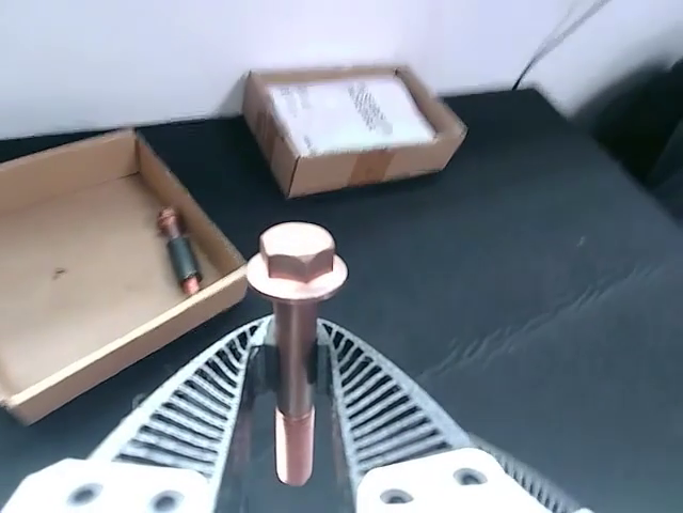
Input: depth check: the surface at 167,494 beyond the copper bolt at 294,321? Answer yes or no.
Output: No
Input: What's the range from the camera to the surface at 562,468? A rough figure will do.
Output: 404 millimetres
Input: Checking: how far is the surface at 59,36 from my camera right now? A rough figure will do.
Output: 418 millimetres
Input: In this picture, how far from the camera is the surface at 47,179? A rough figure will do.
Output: 390 millimetres
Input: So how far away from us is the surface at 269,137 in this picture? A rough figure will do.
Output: 500 millimetres
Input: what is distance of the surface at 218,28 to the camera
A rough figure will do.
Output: 482 millimetres
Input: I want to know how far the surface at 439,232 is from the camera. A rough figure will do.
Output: 523 millimetres
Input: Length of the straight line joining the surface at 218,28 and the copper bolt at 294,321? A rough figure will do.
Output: 450 millimetres
